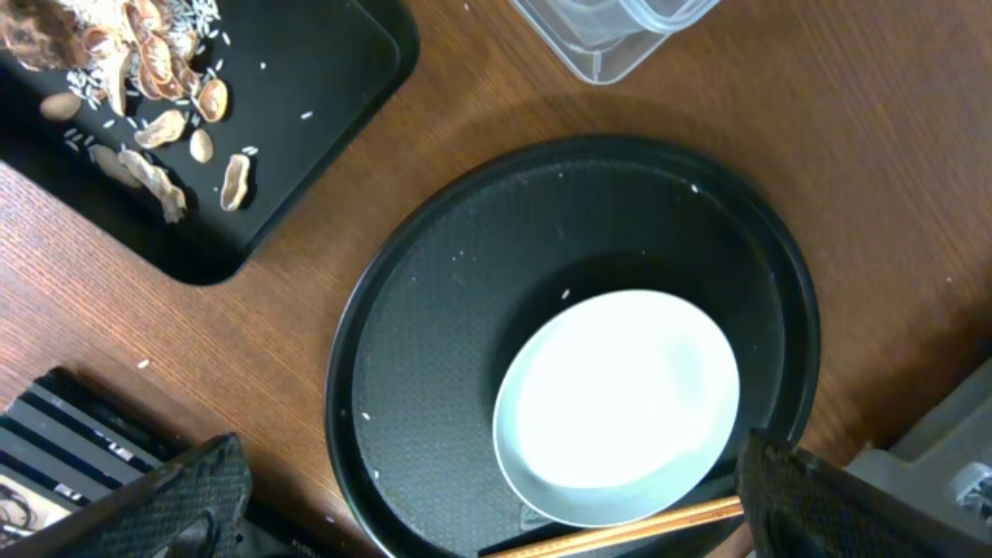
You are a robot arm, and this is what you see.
Determine the physical width of the bowl at x=614, y=413. Answer in m.
0.19 m
